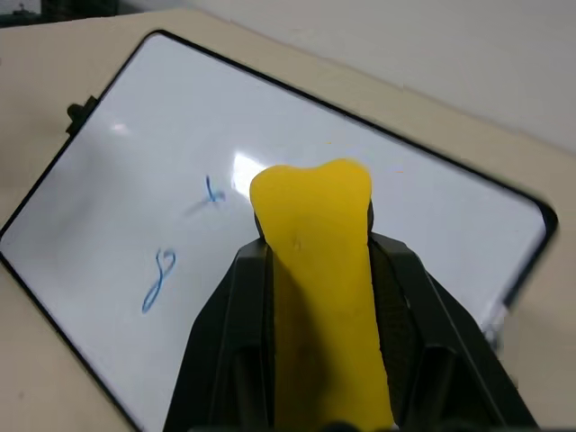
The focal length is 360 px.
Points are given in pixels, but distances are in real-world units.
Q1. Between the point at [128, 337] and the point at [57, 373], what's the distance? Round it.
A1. About 5 centimeters.

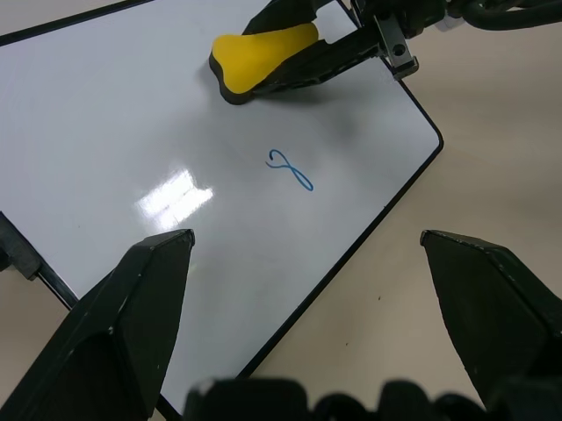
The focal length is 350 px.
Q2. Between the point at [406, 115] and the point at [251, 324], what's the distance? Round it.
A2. About 20 centimeters.

